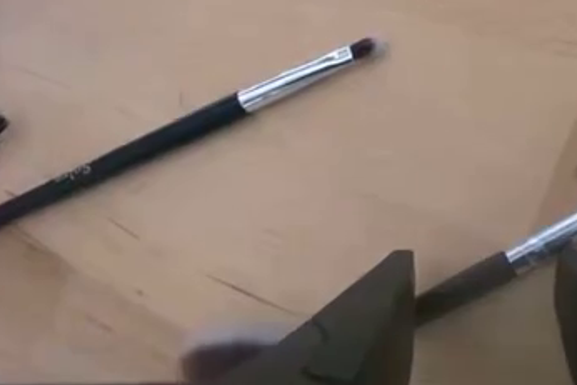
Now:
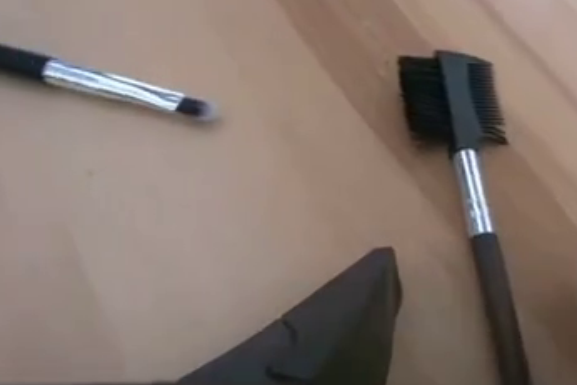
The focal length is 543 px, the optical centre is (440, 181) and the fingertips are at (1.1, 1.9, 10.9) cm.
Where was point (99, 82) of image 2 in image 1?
[282, 83]
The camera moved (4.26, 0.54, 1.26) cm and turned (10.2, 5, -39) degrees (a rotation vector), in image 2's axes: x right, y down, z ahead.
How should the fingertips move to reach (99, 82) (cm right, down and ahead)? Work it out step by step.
Match in image 1: (282, 83)
Lens distortion: small
Corrected for the turn = (282, 83) rotated by (-10.2, -5, 39) degrees = (304, 81)
Parallax in x = 304 - 99 = 205 px
Pixels from centre = 304 - 440 = -136 px
Depth = (focal length × move right - pixels from centre × move ahead) / parallax = (543 × 4.26 - (-136) × 1.26) / 205 = (2313.18 - (-171.36)) / 205 = 2484.54 / 205 = 12.1 cm
Right of the camera = (x - centre x) × depth / focal length = (99 - 440) × 12.1 / 543 = -7.6 cm
Down from the camera = (y - centre y) × depth / focal length = (82 - 181) × 12.1 / 543 = -2.2 cm
Offset = (right, down, depth) - fingertips = (-7.6, -2.2, 12.1) - (1.1, 1.9, 10.9) = (-8.7, -4.1, 1.2) cm
Between the fingers? no
